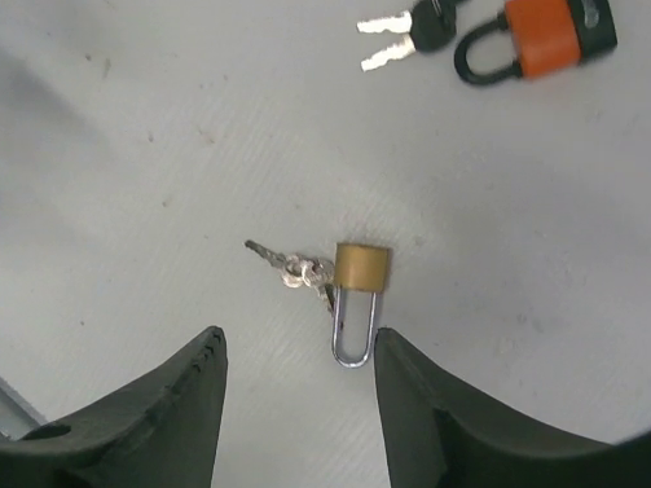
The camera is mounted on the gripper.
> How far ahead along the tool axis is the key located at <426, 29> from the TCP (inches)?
7.6
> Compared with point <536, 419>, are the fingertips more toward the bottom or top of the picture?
top
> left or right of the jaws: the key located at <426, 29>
right
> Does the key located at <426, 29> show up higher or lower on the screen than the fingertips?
higher
